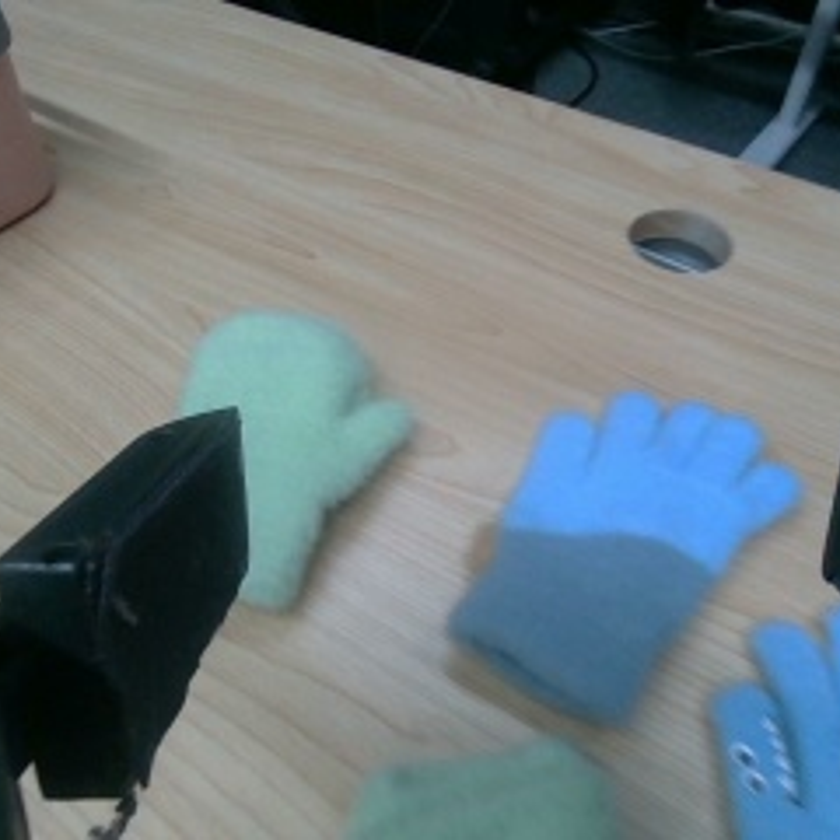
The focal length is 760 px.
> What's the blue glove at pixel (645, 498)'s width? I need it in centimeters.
Approximately 7.3 cm
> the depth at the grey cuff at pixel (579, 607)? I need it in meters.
Approximately 0.223 m
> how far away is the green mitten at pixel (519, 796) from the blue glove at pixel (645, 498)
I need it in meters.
Approximately 0.109 m
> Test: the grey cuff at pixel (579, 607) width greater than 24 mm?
Yep
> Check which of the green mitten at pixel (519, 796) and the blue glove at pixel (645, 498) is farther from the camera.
The blue glove
